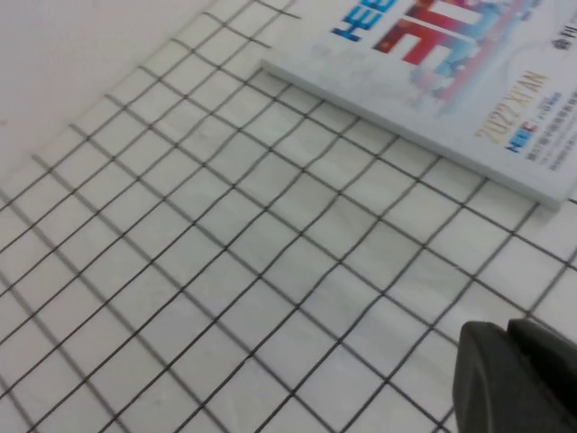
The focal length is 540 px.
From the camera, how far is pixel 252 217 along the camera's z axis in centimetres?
44.7

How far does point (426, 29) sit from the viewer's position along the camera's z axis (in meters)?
0.49

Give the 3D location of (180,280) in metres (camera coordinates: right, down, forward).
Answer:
(-0.082, 0.044, 0.427)

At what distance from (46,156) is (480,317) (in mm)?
416

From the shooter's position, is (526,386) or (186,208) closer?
(526,386)

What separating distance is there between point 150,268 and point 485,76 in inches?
12.45

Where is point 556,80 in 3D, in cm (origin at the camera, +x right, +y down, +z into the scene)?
(21.5, -11.4, 43.5)

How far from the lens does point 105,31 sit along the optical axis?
0.51 m

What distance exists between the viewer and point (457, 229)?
1.315 feet

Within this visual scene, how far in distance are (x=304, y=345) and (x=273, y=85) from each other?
26.2 cm

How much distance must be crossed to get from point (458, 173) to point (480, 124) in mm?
42

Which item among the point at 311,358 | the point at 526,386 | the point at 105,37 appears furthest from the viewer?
the point at 105,37

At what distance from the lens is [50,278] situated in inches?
17.90

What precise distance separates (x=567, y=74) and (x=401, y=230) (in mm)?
186

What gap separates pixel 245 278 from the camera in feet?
1.36

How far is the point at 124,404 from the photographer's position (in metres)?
0.38

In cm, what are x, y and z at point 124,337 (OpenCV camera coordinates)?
(-12.0, 8.5, 41.0)

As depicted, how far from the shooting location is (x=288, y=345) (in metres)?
0.38

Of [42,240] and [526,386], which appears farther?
[42,240]

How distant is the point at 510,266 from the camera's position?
37.5 centimetres

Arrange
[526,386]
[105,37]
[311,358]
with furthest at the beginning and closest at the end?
[105,37]
[311,358]
[526,386]

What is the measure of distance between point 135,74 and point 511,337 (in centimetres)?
53.4
